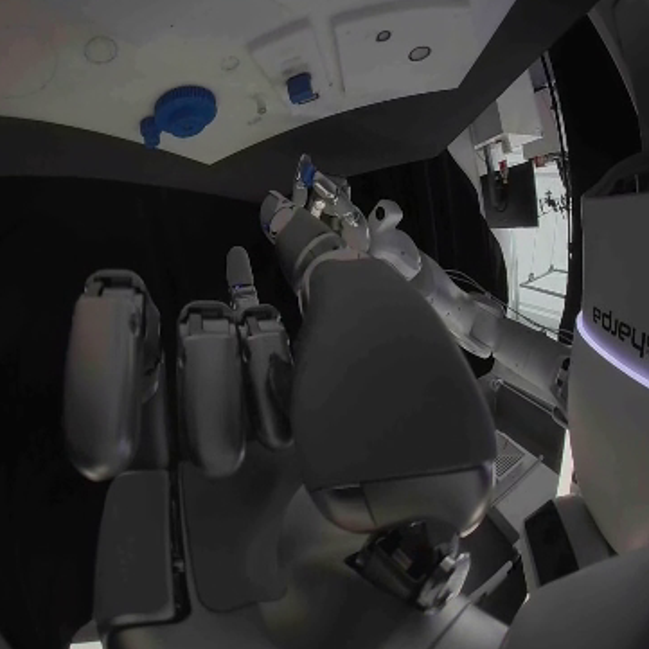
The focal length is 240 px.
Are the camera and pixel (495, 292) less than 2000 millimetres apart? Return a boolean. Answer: True
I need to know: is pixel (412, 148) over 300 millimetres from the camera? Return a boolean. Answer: True
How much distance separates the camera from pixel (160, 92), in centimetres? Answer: Pixel (160, 92) sits about 13.3 centimetres away.
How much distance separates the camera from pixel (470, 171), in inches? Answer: 55.4 inches, roughly.
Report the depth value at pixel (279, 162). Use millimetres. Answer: It's roughly 427 millimetres from the lens.
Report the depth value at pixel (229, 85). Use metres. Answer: 0.164 metres from the camera.
